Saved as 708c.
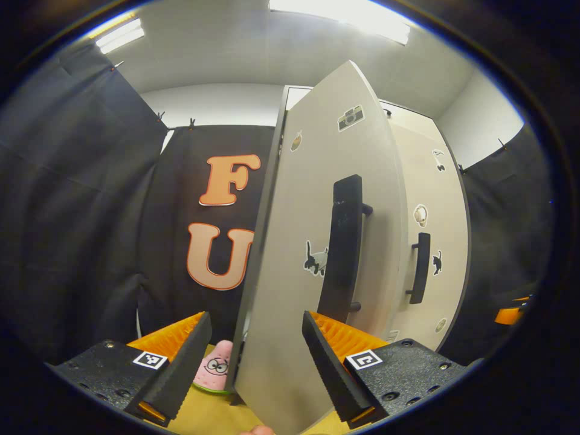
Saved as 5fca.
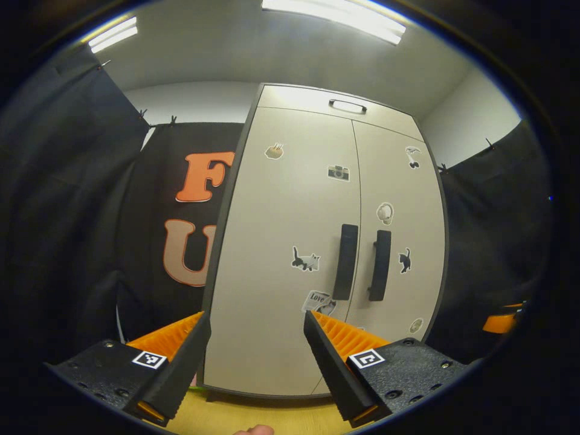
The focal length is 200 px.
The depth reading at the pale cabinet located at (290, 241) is 30.4cm.
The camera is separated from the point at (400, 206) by 33.5cm.
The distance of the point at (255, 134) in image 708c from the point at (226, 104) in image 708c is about 96.7cm.
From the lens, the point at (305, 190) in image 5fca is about 32.9cm away.
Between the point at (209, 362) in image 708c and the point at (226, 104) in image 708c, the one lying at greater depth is the point at (226, 104) in image 708c.
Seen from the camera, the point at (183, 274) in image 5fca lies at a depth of 71.6cm.
